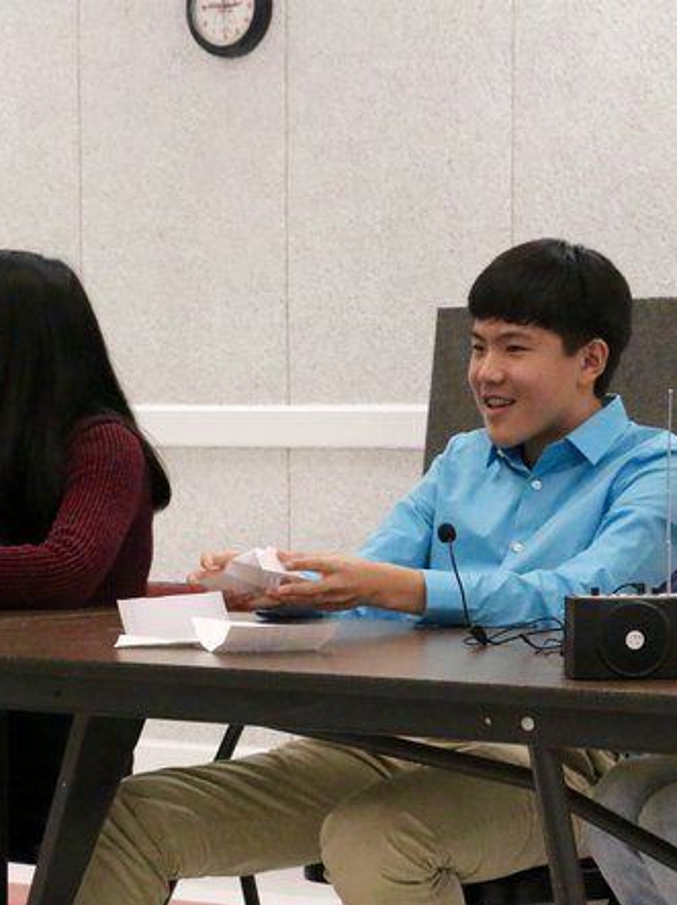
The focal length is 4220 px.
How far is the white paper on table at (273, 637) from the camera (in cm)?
413.7
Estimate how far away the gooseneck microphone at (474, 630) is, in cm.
441.2
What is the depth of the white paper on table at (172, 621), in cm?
435.3
